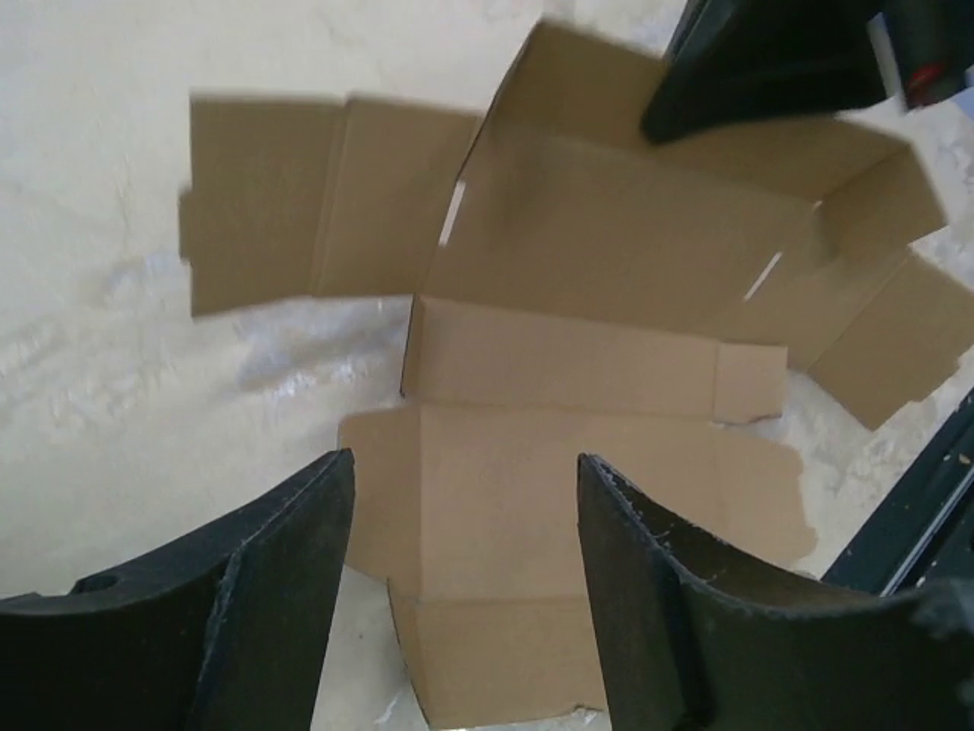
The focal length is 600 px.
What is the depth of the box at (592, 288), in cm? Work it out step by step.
Real size ≈ 26.2 cm
Opposite edges: (343, 433), (869, 129)
Apparent size = √((869 - 343)² + (433 - 129)²) = 608 px
Depth = focal length · real size / apparent size = 600 · 26.2 / 608 = 25.9 cm
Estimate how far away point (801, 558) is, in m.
0.325
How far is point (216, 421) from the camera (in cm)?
27.9
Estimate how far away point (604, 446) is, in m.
0.310
